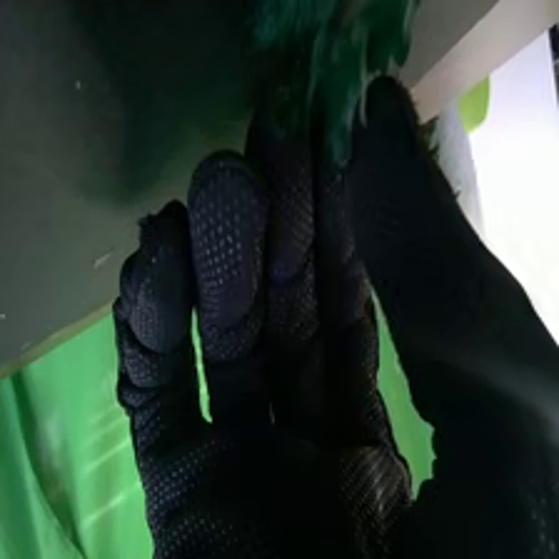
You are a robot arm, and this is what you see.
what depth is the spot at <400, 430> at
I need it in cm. The depth is 133.5 centimetres.
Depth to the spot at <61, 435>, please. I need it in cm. Roughly 112.4 centimetres from the viewpoint.
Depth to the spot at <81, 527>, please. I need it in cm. That's 113.7 centimetres.
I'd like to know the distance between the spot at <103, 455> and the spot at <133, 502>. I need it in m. Around 0.167 metres.
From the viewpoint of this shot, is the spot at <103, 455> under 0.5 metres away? No
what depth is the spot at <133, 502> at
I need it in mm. I'd estimate 1182 millimetres.
